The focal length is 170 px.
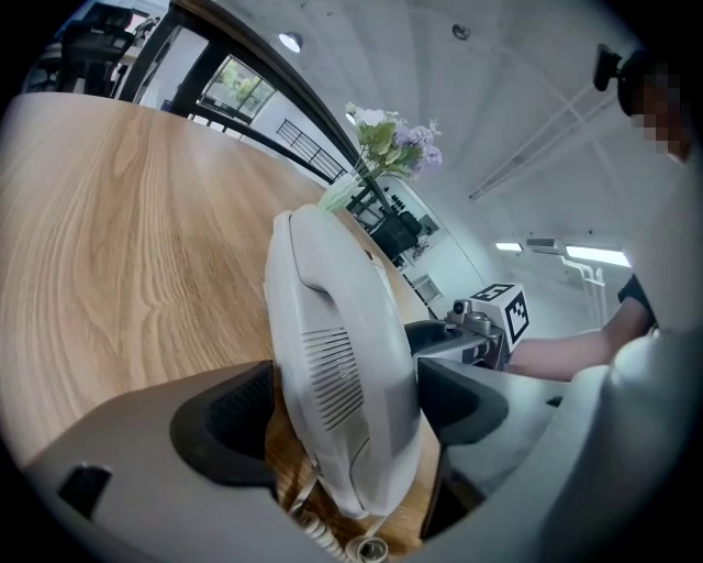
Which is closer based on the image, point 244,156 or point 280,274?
point 280,274

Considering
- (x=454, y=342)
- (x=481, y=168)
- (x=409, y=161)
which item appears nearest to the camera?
(x=454, y=342)

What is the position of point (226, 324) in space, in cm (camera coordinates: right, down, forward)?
(-8.8, 3.1, 10.0)

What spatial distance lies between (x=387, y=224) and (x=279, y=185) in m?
1.967

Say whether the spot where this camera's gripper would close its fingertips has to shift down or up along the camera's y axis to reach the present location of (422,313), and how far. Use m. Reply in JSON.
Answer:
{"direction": "down", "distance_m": 0.075}

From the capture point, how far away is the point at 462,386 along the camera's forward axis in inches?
2.38

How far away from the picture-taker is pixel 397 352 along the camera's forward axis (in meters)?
0.083

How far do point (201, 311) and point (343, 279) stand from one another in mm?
100

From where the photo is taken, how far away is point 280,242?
4.29 inches

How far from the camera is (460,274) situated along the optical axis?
4.644 metres

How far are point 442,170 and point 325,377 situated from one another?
6.159 m

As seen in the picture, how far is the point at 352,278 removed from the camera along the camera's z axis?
9.4 cm

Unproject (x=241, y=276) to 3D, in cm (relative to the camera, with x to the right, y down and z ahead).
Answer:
(-9.8, -0.5, 13.3)

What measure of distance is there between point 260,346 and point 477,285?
19.655 feet

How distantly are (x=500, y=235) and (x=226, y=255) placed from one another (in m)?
5.973

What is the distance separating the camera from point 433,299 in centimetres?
501.5

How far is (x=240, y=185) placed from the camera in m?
0.213

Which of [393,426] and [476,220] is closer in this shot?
[393,426]

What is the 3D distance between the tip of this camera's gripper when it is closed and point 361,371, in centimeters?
2.9

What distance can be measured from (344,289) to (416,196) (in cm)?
615.9

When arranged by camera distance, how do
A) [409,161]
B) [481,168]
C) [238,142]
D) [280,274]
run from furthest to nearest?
[481,168] > [238,142] > [409,161] > [280,274]

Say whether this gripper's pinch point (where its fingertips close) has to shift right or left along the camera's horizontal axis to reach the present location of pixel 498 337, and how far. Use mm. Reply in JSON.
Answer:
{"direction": "right", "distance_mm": 157}

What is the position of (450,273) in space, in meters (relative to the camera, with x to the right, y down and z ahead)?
(3.146, -0.265, 4.743)

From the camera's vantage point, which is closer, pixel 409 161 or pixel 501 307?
pixel 501 307

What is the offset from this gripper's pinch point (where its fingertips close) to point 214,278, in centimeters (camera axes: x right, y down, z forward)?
(-11.6, -5.6, 0.1)

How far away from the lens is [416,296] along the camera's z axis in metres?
0.747

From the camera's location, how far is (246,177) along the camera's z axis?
0.241m
